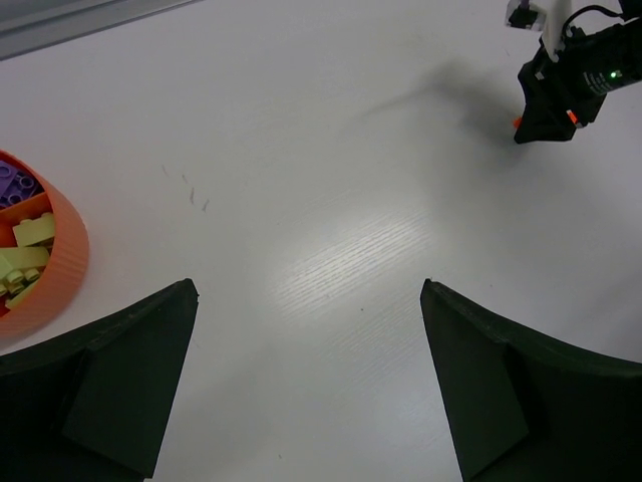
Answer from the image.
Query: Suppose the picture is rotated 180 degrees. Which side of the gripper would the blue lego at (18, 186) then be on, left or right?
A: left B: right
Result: B
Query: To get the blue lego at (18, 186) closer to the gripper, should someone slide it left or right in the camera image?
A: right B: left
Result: A
